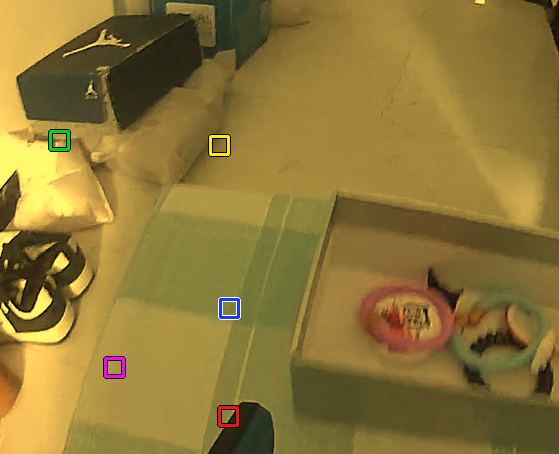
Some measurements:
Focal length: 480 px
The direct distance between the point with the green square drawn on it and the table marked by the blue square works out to 800 mm.
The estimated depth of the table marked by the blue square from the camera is 270 mm.
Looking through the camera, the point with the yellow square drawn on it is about 1071 mm away.
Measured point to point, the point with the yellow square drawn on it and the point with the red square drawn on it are 894 mm apart.
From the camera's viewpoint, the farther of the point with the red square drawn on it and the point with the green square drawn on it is the point with the green square drawn on it.
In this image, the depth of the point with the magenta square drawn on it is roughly 246 mm.
